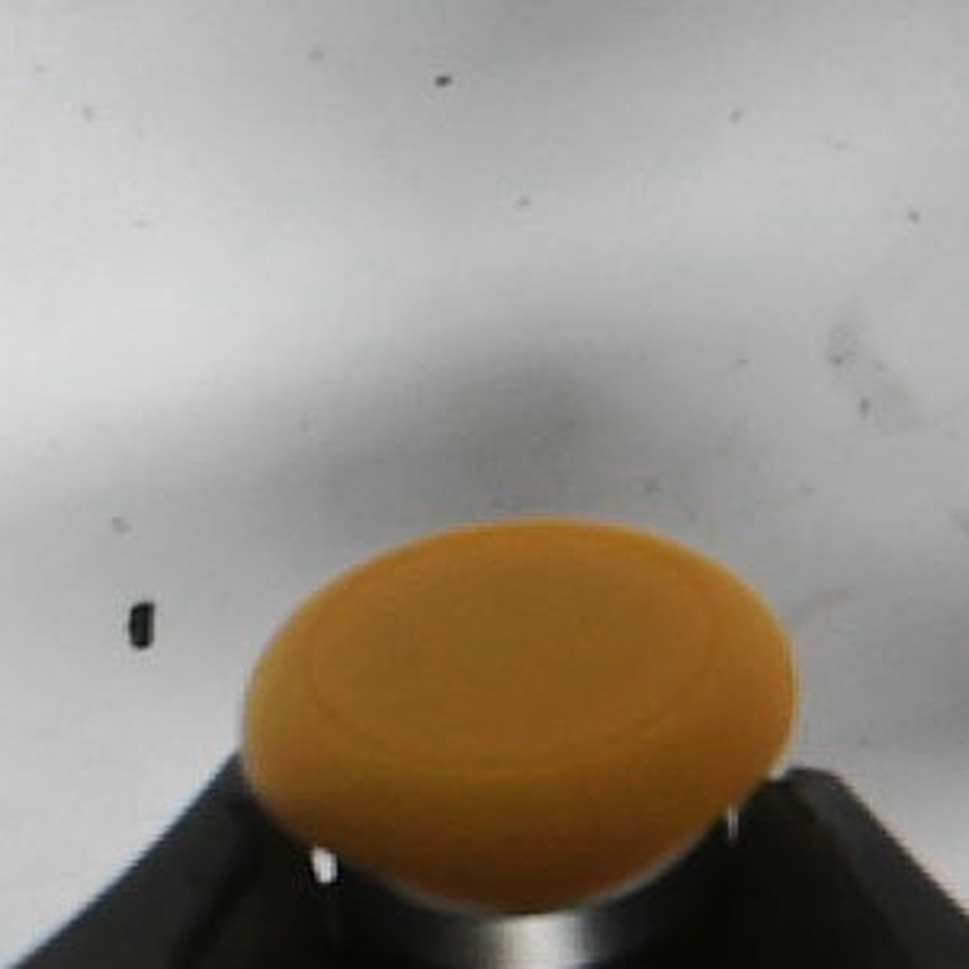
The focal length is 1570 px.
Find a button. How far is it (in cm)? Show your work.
Location: (518, 710)
Opposite edges: (245, 715), (790, 715)
Span in pixels = 790 - 245 = 545 px
Real span ≈ 3.8 cm
Depth = focal length × real span / span in pixels = 1570 × 3.8 / 545 = 10.9 cm
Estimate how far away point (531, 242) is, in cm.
18.1
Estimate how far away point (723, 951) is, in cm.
11.2
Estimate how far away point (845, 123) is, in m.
0.177
